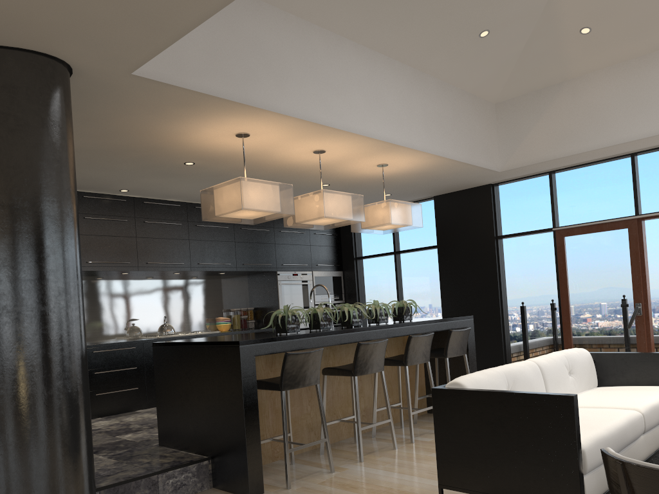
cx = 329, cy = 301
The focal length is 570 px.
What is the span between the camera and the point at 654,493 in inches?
71.6

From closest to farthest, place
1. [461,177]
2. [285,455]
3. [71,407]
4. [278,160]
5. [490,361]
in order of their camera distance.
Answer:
[71,407]
[285,455]
[278,160]
[461,177]
[490,361]

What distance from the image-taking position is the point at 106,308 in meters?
7.09

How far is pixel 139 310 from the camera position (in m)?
7.41

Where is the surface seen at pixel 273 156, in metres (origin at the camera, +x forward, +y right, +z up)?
(5.43, -0.53, 1.39)

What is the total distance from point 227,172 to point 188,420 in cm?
276

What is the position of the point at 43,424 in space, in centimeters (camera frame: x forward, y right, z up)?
(299, -151, -65)

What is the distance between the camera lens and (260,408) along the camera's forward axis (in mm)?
4689

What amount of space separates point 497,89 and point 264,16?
330 centimetres

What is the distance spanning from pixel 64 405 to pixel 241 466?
1.30 m

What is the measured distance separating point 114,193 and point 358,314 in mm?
3363

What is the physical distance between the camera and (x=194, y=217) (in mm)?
7294

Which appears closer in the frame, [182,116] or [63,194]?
[63,194]

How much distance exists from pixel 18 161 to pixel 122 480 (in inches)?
80.7

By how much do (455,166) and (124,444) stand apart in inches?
174

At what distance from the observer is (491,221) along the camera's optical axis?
743 centimetres

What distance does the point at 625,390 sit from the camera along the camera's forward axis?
4.08 meters

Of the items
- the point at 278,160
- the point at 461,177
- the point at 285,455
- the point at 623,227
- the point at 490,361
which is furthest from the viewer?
the point at 490,361

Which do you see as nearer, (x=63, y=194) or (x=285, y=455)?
(x=63, y=194)

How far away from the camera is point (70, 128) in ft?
10.6

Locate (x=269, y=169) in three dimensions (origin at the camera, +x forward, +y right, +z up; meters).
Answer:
(5.91, -0.63, 1.37)

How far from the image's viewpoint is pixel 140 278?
24.4ft

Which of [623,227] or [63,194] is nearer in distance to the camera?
[63,194]
